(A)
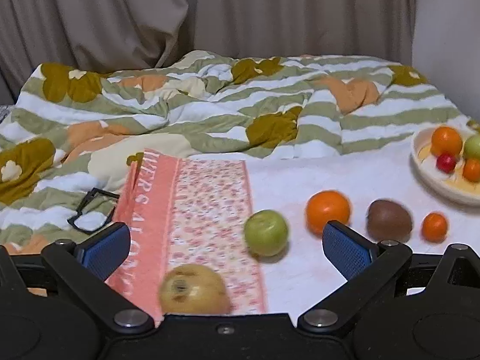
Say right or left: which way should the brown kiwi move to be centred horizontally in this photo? left
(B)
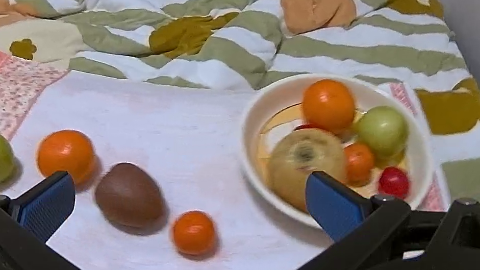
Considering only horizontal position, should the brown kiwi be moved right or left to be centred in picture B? right
